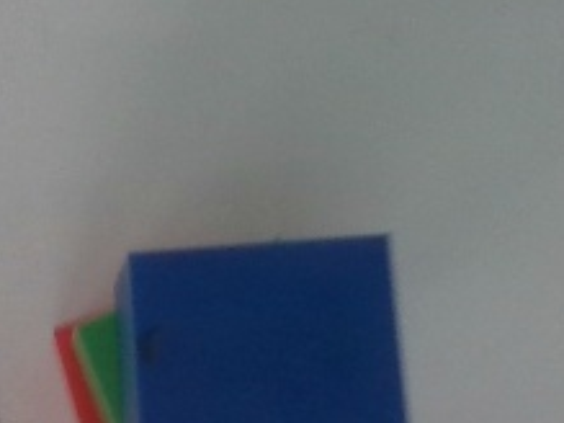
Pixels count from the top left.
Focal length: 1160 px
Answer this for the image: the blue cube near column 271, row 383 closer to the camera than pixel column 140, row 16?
yep
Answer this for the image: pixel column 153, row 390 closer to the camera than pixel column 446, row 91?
yep
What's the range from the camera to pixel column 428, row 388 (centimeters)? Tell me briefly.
That's 37.7 cm.
